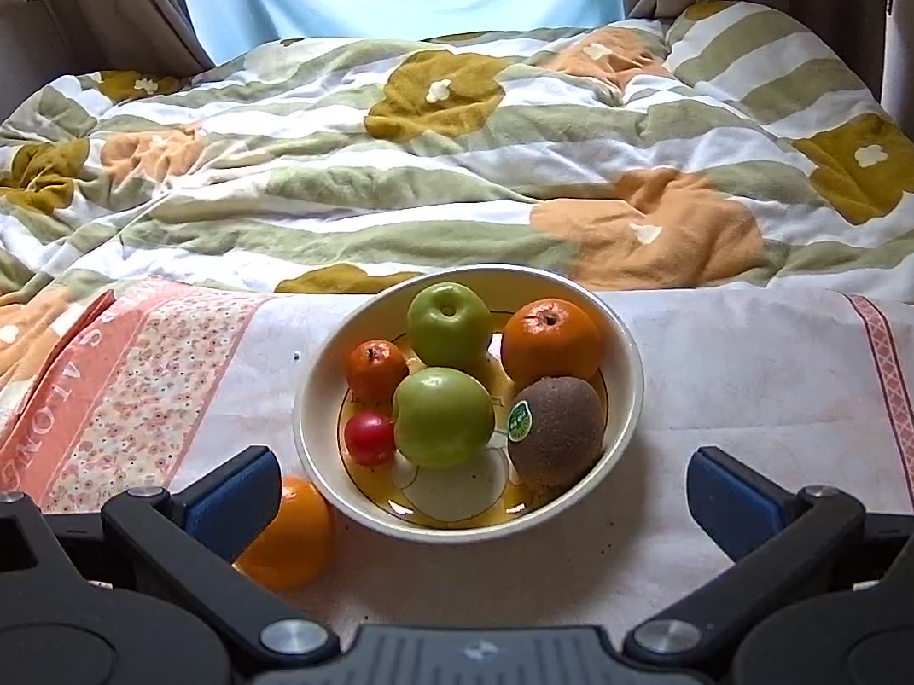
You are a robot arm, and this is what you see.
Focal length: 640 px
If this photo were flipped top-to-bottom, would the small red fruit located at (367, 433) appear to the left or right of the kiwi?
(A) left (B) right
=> (A) left
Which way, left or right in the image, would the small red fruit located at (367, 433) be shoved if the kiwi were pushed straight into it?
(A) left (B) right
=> (A) left
